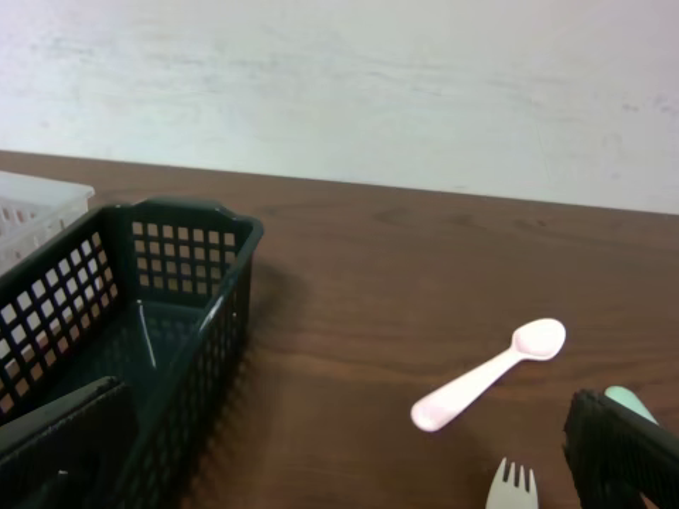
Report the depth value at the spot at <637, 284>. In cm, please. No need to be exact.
~44 centimeters.
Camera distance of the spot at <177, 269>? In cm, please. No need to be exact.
~36 centimeters.
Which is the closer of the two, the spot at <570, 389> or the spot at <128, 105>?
The spot at <570, 389>.
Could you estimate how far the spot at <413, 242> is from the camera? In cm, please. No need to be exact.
~49 centimeters.
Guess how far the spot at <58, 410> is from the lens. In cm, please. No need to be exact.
~8 centimeters.
